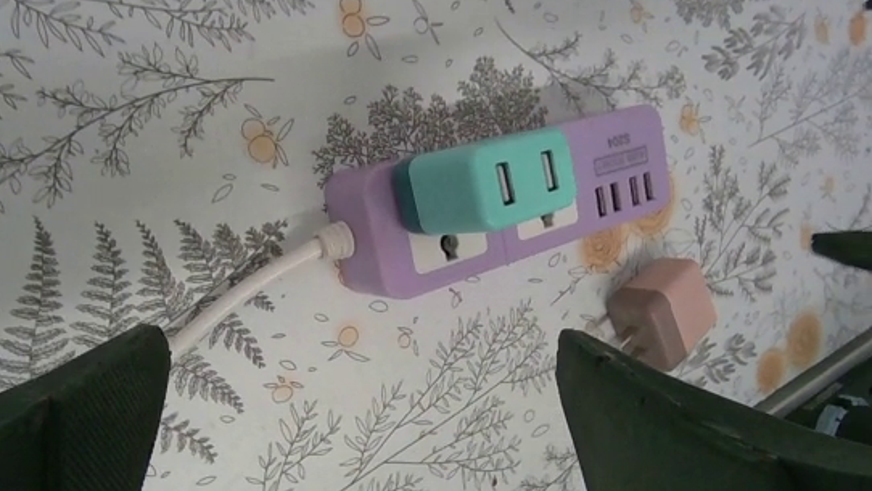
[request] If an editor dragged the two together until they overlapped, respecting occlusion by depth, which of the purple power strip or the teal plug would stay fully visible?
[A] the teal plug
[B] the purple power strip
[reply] A
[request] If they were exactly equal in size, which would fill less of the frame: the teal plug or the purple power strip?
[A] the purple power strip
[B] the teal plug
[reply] A
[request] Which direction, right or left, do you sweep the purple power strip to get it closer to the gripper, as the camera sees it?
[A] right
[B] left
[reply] B
